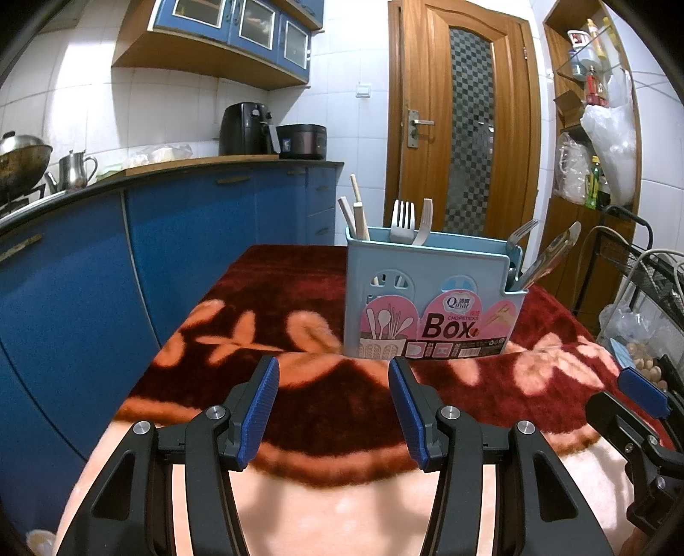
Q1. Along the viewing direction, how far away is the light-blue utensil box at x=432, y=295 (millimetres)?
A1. 214 millimetres

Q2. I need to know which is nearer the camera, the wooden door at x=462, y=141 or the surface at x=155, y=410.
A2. the surface at x=155, y=410

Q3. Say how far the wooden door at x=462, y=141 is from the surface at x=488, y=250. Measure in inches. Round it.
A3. 43 inches

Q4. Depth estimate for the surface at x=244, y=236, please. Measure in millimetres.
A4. 827 millimetres

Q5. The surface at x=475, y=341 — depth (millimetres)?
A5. 236 millimetres

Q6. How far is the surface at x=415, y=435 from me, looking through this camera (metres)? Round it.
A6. 0.07 metres

